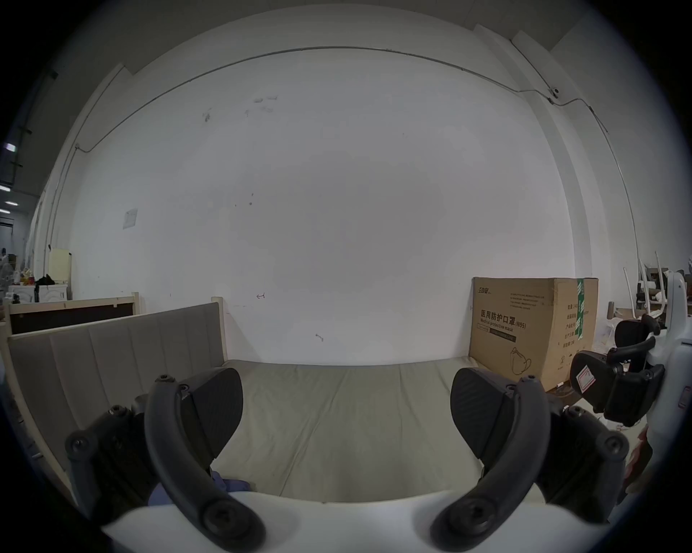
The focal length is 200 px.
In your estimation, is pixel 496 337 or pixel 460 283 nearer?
pixel 496 337

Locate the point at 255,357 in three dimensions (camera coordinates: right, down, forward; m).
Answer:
(-0.534, 0.470, 1.077)

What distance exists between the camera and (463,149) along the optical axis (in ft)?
3.59

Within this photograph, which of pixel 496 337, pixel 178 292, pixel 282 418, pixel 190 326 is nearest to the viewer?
pixel 282 418

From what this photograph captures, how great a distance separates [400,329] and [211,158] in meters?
1.68

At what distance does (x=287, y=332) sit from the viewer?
3.557ft

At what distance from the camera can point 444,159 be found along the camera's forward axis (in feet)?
3.60

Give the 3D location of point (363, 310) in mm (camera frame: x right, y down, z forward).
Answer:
(90, 180, 1095)

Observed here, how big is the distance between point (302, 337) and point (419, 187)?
1.10m

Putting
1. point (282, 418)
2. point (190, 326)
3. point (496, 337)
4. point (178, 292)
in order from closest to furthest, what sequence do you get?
point (282, 418)
point (190, 326)
point (496, 337)
point (178, 292)

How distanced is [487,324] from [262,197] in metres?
1.48

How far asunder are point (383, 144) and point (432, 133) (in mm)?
387

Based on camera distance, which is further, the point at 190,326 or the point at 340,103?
the point at 340,103

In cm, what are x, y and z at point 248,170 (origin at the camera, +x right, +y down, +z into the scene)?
(-61.4, -67.4, 108.2)

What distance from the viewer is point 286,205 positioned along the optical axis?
1088 mm

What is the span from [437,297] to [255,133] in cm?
158.5

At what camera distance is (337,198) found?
1093 millimetres

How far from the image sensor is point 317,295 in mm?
1090

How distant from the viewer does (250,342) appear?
3.536 feet

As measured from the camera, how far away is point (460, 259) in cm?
110.8

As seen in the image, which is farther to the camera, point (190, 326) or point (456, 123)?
point (456, 123)

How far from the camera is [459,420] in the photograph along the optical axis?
0.236ft

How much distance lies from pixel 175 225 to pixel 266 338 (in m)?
1.01
